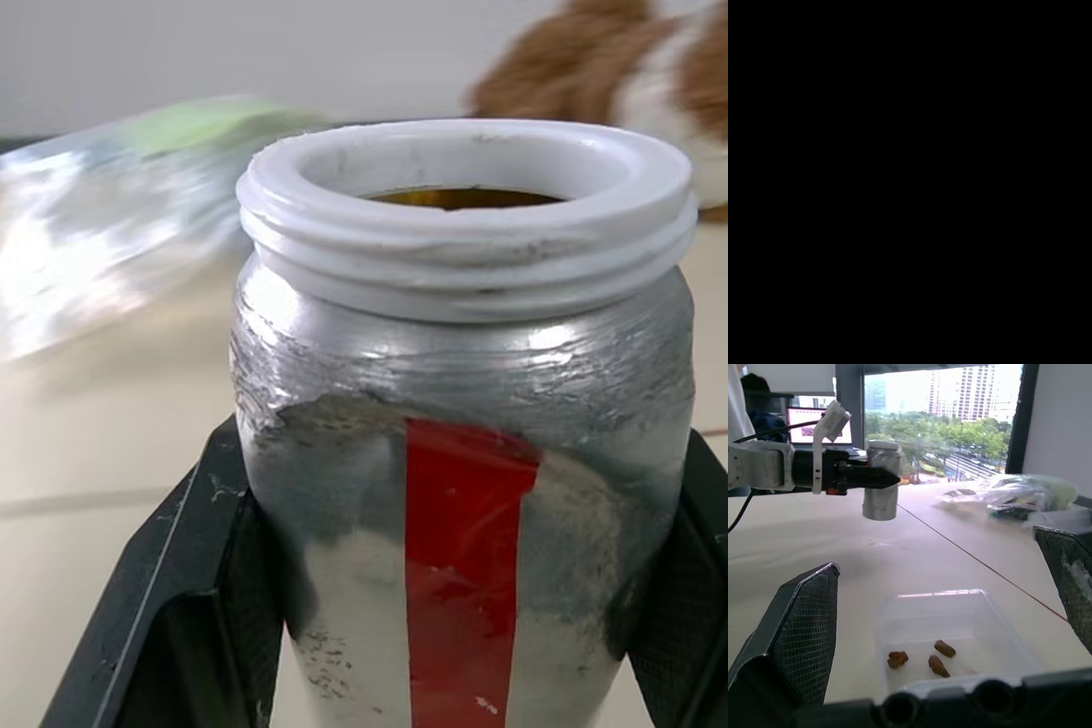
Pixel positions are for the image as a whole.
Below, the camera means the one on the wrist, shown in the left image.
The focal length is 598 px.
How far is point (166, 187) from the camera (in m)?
0.280
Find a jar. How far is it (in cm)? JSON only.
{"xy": [459, 439], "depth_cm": 5.4}
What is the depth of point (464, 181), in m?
0.070
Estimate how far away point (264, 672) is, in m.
0.068
